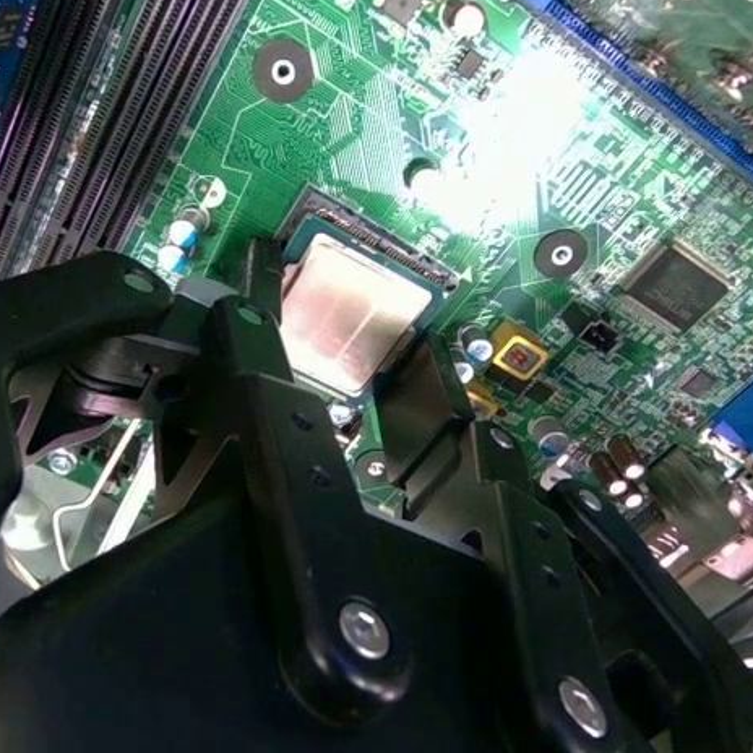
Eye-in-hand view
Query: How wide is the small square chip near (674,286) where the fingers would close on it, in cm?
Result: 1.5cm
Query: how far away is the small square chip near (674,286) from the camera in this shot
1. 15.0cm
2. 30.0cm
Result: 1
